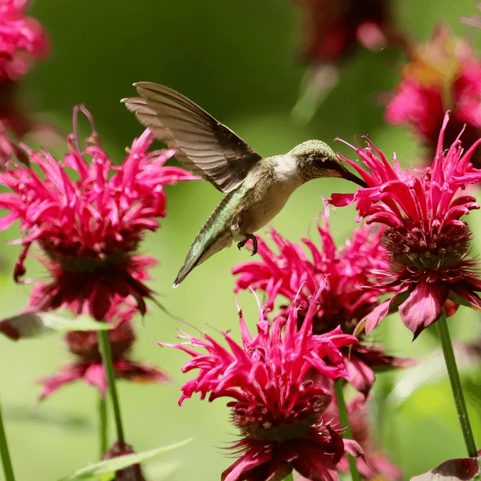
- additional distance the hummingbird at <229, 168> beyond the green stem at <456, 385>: 0.088 m
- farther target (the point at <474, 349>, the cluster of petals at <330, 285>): The point at <474, 349>
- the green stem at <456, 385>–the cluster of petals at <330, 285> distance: 0.076 m
